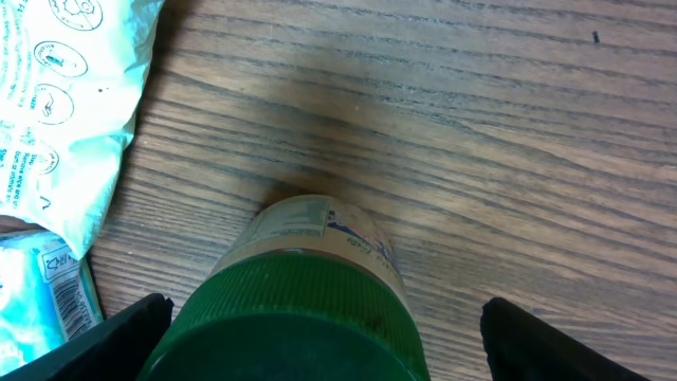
nearest pick (the spot at pixel (586, 122), the spot at pixel (76, 68)): the spot at pixel (76, 68)
the spot at pixel (460, 258) camera range: 15 cm
the spot at pixel (142, 206) ↔ the spot at pixel (586, 122) distance: 19 cm
nearest to cam (the spot at pixel (254, 176)|the spot at pixel (70, 109)): the spot at pixel (70, 109)
range the spot at pixel (460, 258) to the spot at pixel (70, 109): 16 cm
the spot at pixel (55, 329) camera range: 14 cm
camera-to-spot at pixel (142, 206) distance: 15 cm
